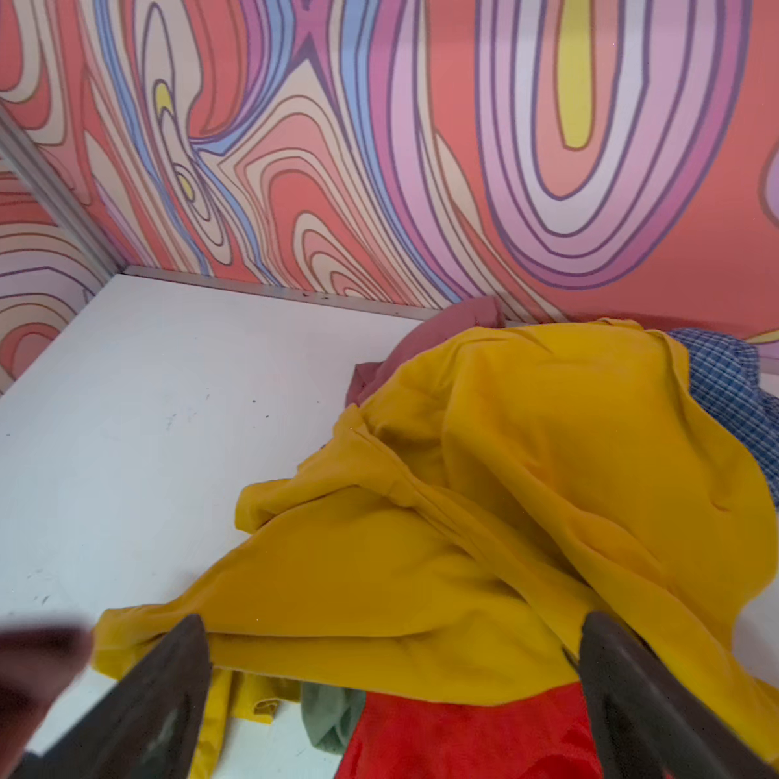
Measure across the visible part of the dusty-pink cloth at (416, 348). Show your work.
True span ~ 18.3 cm
Edge pixels: (350, 384), (500, 304)
Span in pixels = sqrt((500 - 350)**2 + (384 - 304)**2) = 170 px
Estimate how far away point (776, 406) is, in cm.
35.7
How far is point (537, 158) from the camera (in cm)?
38.3
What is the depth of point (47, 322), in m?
0.72
